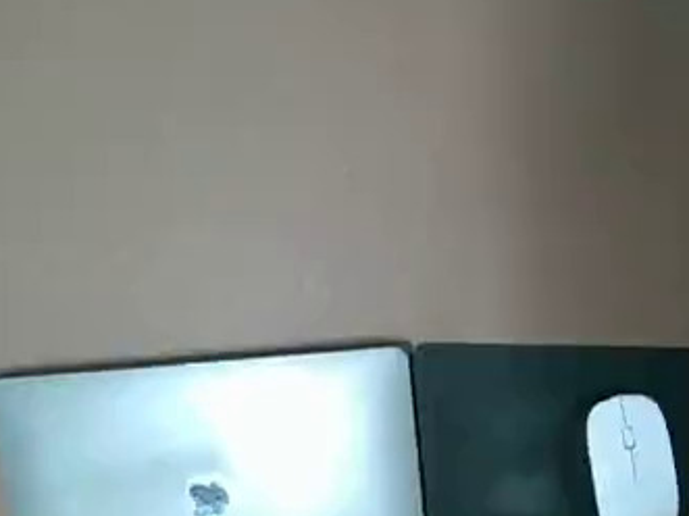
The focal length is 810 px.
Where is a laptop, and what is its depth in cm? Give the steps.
Pixel: (250, 483)
Edges: (14, 513), (418, 479)
Apparent span = √((418 − 14)² + (513 − 479)²) = 405 px
Actual span ≈ 30.5 cm
Distance from the camera = focal length × actual span / apparent span = 810 × 30.5 / 405 = 61.0 cm
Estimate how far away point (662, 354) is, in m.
0.575
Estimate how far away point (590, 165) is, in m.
0.551
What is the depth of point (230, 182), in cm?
55.6
